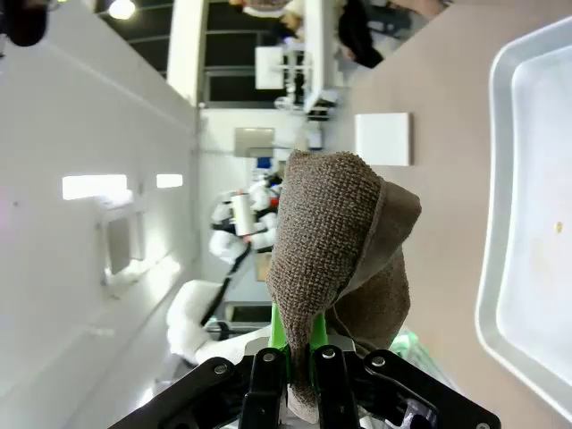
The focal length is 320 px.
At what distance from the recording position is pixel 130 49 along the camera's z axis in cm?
281.0

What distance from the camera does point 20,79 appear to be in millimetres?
1330

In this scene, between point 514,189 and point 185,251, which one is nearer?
point 514,189

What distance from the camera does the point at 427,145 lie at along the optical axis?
0.541 m

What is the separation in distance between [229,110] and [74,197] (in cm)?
343.0

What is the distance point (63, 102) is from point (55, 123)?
18.9 centimetres

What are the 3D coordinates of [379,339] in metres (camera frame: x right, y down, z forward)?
(0.049, 0.062, 0.159)

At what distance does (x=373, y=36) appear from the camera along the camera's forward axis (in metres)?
2.616

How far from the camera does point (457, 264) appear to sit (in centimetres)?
45.1

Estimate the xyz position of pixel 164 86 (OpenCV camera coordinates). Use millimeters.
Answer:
(-1639, -1806, 3939)

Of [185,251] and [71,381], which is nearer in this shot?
[71,381]

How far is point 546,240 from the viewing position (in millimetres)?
262

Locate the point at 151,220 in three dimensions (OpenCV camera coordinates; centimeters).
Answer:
(-158.8, -0.2, 364.6)

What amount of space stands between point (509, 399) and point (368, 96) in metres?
0.806

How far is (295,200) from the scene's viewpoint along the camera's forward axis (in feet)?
0.421

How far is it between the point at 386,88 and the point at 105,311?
2732mm

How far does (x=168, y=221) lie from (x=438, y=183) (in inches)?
163.69

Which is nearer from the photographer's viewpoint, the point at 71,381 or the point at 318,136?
the point at 71,381

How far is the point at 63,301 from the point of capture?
1.846m

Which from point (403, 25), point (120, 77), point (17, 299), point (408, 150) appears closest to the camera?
point (408, 150)

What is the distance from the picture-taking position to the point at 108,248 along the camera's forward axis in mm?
2600

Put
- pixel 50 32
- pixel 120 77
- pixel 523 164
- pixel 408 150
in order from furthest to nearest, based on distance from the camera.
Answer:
pixel 120 77
pixel 50 32
pixel 408 150
pixel 523 164

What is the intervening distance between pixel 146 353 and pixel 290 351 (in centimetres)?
371.1
